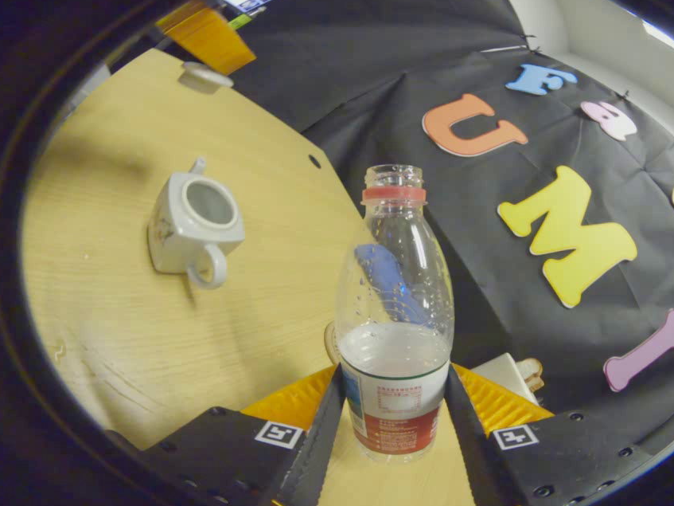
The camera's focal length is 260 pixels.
How far away from the viewer does pixel 556,273 sit? Measure in meters. Tell me briefly.
Answer:
The depth is 0.398 meters.
How far away from the viewer does pixel 555,391 sit? Measure in meters. Tell me briefly.
Answer:
The depth is 0.332 meters.
How far away from the viewer does pixel 367,92 sit? Measure in meters. Tell me briefly.
Answer:
The depth is 0.762 meters.
How far away from the viewer does pixel 294,96 sit? Measure in meters. Tell me briefly.
Answer:
The depth is 0.684 meters.
